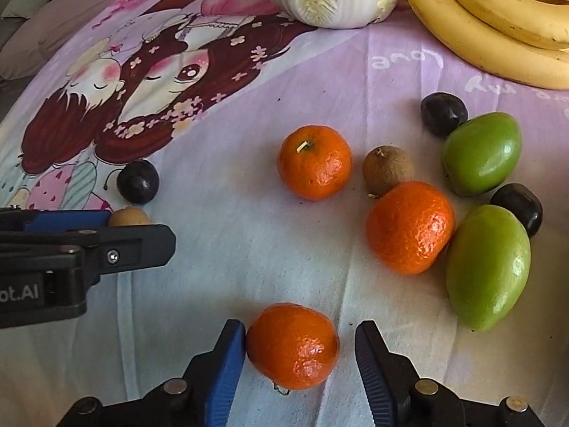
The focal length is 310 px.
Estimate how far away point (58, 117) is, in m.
0.23
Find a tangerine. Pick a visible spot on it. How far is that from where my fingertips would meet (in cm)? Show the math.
Where the fingertips would meet: pixel (299, 331), depth ≈ 12.9 cm
Tangerine: pixel (293, 346), depth ≈ 10.8 cm
Forward = object depth - fingertip depth = 10.8 - 12.9 = -2.1 cm
Right of the fingertips ≈ -0.3 cm
Down from the fingertips ≈ 0.0 cm
Straight-line distance = sqrt(forward^2 + right^2 + down^2) = sqrt((-2.1)^2 + (-0.3)^2 + 0.0^2) = 2.1 cm
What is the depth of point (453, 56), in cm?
17.9
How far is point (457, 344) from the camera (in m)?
0.12
